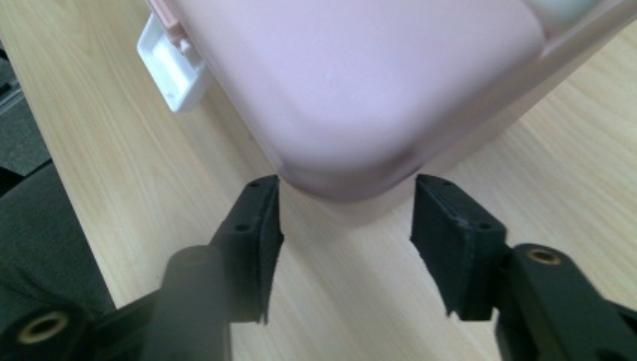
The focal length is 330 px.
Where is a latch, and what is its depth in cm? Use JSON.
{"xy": [173, 63], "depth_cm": 14.9}
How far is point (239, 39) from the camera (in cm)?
8.6
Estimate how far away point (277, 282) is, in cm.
22.3
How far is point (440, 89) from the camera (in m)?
0.088
